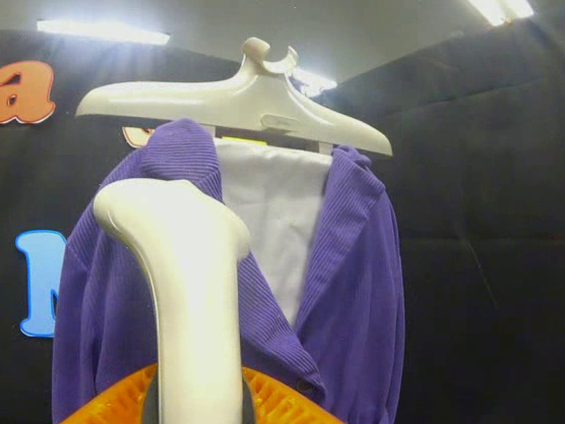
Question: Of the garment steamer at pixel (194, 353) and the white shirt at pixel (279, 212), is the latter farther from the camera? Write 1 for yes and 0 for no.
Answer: 1

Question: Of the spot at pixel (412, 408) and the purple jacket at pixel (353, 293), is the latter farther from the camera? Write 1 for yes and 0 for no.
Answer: 0

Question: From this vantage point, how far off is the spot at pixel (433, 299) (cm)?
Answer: 71.5

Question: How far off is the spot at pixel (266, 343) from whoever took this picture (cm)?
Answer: 23.9

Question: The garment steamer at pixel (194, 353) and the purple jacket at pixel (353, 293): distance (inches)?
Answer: 9.3

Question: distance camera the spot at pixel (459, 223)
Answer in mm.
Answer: 701

